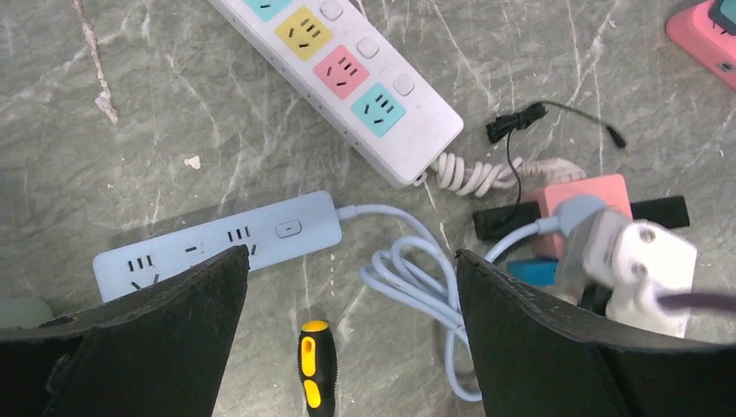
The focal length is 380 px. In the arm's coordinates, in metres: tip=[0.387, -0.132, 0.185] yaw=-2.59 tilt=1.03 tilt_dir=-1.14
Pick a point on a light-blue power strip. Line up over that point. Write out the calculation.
Light-blue power strip: at (287, 229)
Going straight down, the gripper lands at: (319, 257)
Offset right in the image: about -0.027 m
Offset up in the image: about 0.020 m
Image right, in the arm's axes = (cos(yaw), sin(yaw)) = (cos(-2.59), sin(-2.59)) = (-0.852, -0.524)
Image up, in the arm's axes = (-sin(yaw), cos(yaw)) = (0.524, -0.852)
Move = offset right * image right + offset up * image up = -0.027 * (-0.852, -0.524) + 0.020 * (0.524, -0.852) = (0.033, -0.003) m
New position = tip + move = (0.387, -0.132) + (0.033, -0.003) = (0.420, -0.135) m
Length of the move = sqrt(0.033^2 + (-0.003)^2) = 0.033 m
Already lined up (within 0.02 m)? 0.033 >= 0.02, so no
